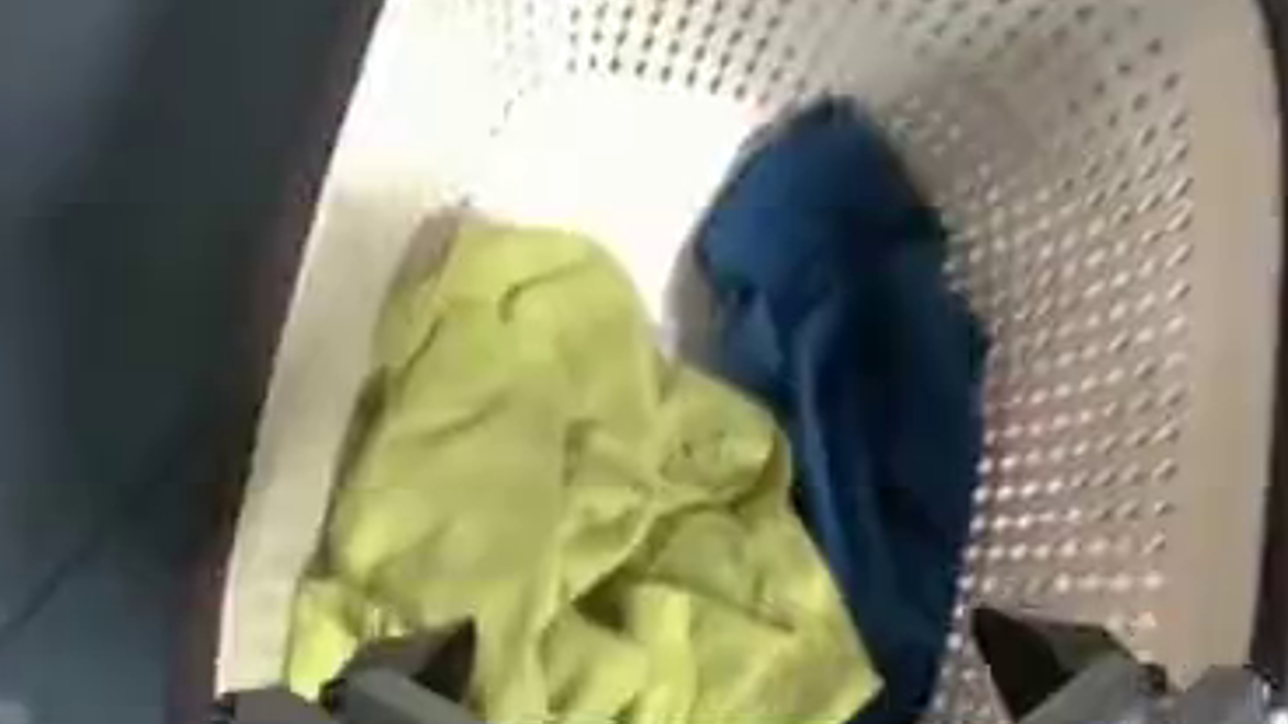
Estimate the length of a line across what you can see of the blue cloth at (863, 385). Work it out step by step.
Actual size ≈ 25.4 cm
Opposite edges: (762, 136), (955, 612)
Size in the image = sqrt((955 - 762)^2 + (612 - 136)^2) = 514 px
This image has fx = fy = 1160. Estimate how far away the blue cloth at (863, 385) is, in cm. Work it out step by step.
Distance from the camera = focal length * actual size / size in the image = 1160 * 25.4 / 514 = 57.3 cm
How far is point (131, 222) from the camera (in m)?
0.559
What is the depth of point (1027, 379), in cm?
52.0
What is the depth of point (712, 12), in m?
0.532
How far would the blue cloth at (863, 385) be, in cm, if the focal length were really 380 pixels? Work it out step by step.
Distance from the camera = focal length * actual size / size in the image = 380 * 25.4 / 514 = 18.8 cm
